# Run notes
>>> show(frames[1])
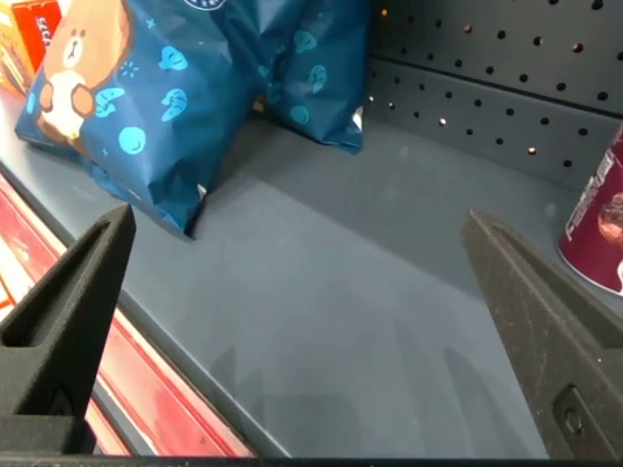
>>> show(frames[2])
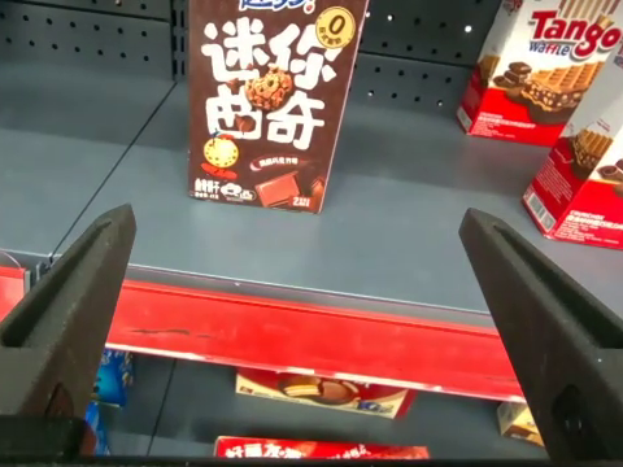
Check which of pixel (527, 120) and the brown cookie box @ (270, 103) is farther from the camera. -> It would be pixel (527, 120).
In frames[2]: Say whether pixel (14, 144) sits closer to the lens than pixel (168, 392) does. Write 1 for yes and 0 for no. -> 1
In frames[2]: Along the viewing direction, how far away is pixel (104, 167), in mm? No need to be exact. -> I'd say 270 mm.
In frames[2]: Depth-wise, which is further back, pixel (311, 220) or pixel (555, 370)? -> That would be pixel (311, 220).
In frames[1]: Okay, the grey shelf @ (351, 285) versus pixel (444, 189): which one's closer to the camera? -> It looks like the grey shelf @ (351, 285) is nearer.
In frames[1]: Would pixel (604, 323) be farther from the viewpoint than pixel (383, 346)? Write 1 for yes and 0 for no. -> 0
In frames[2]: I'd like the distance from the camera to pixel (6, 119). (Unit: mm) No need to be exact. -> Depth: 306 mm.
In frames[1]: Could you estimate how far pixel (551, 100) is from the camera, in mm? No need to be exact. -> Pixel (551, 100) sits about 306 mm away.
